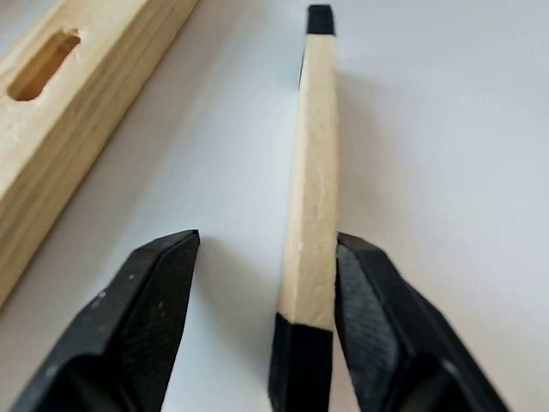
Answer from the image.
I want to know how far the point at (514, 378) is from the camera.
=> 0.088m.
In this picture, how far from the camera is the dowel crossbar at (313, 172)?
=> 0.080m.
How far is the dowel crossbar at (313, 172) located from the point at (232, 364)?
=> 0.066m.
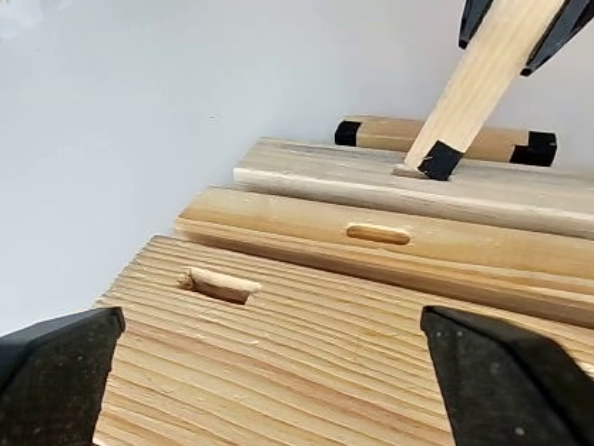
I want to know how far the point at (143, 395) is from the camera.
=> 0.151m.
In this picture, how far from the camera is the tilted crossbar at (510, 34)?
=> 0.203m.
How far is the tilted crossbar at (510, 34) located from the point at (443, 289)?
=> 0.110m.
